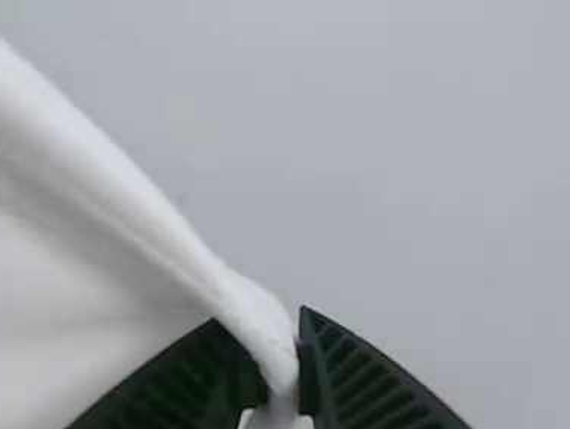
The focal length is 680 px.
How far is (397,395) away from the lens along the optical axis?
0.331 ft

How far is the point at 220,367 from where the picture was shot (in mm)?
110

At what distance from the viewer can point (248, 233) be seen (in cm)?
25.6

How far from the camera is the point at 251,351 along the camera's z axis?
119 mm
